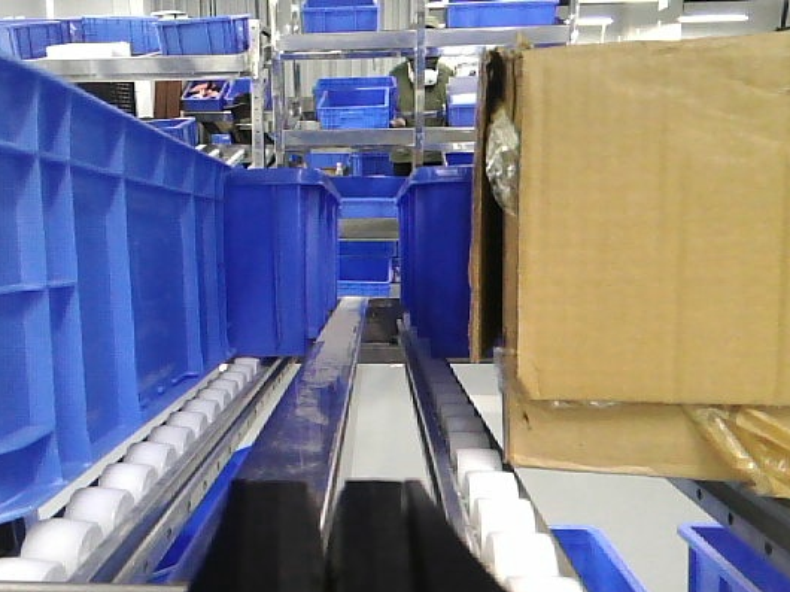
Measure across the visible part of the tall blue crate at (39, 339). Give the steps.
Actual span ≈ 15.9 cm
Opposite edges: (39, 70), (39, 506)
Apparent span = 506 - 70 = 436 px
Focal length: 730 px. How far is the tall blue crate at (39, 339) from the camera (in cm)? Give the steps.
Distance = focal length × actual span / apparent span = 730 × 15.9 / 436 = 26.6 cm
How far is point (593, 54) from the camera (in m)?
0.315
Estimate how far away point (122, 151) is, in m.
0.357
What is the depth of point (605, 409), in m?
0.332
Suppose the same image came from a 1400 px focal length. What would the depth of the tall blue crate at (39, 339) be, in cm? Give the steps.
Distance = focal length × actual span / apparent span = 1400 × 15.9 / 436 = 51.1 cm
